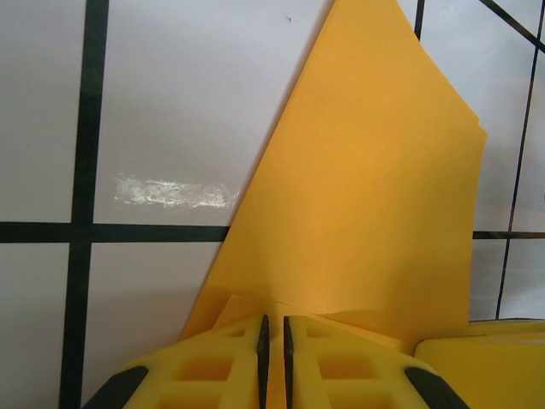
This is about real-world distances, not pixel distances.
How far is it from the spot at pixel x=283, y=287 over to the spot at pixel x=347, y=196? Answer in a sentence.

They're about 1.4 inches apart.

Find the distance between the spot at pixel x=331, y=94 and the spot at pixel x=524, y=111. Tell me briefly.

Looks like 5.4 inches.

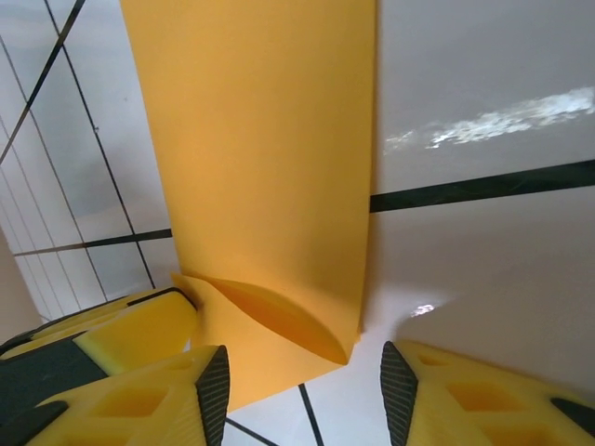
How far is it from the spot at pixel x=135, y=132 over to the spot at pixel x=26, y=321? Answer in a sentence.

They're about 23.2 inches apart.

Find the distance between the spot at pixel x=25, y=114 and the spot at pixel x=73, y=106. Tell me briefly.

Looks like 4.0 inches.

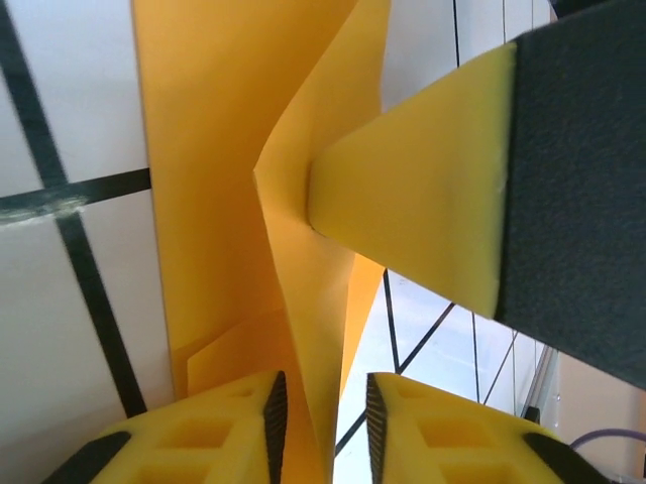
How far is it from the spot at pixel x=88, y=76 over to the spot at pixel x=164, y=41? Answer in a sentence.

They're about 0.7 inches apart.

Find the distance between the spot at pixel x=170, y=232 and the spot at pixel x=282, y=97. Tell me briefly.

Looks like 1.9 inches.

